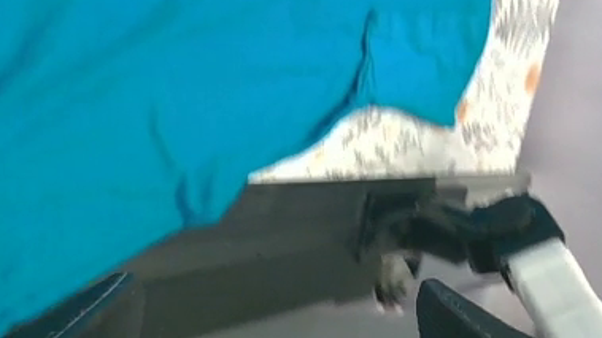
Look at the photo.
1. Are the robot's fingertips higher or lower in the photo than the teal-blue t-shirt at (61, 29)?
lower
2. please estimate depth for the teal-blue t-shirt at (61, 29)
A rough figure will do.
33 centimetres
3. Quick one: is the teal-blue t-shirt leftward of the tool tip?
yes
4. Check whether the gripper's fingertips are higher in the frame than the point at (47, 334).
yes
